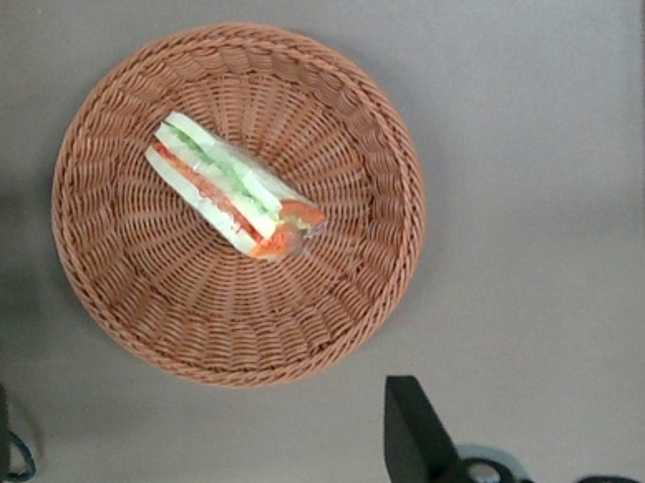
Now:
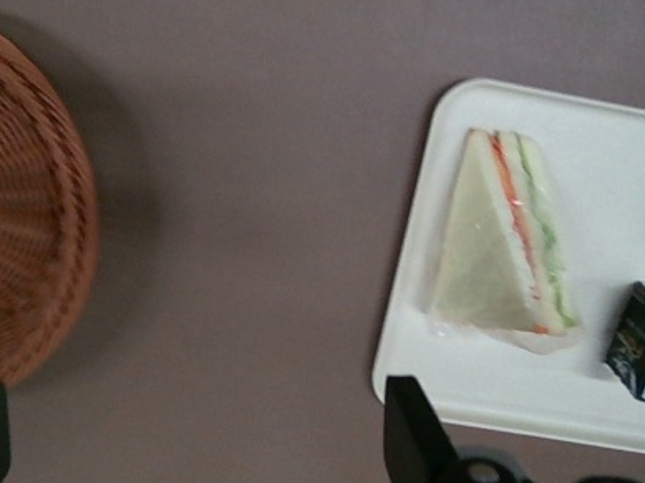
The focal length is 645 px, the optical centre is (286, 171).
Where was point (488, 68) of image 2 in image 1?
out of view
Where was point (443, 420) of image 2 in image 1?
out of view
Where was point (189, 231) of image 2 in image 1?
[472, 164]
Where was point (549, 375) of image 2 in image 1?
out of view
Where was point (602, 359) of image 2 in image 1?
out of view
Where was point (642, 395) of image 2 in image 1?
out of view
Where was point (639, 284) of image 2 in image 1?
out of view
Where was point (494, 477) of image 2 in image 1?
on the gripper
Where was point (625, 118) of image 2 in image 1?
out of view
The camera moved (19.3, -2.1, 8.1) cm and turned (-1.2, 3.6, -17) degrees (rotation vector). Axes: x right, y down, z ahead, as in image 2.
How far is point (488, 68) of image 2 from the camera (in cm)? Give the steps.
Match in image 1: out of view, so can't triangulate
Depth ≈ 45.6 cm
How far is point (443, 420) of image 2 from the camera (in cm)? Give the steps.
Match in image 1: out of view, so can't triangulate
Depth ≈ 51.1 cm
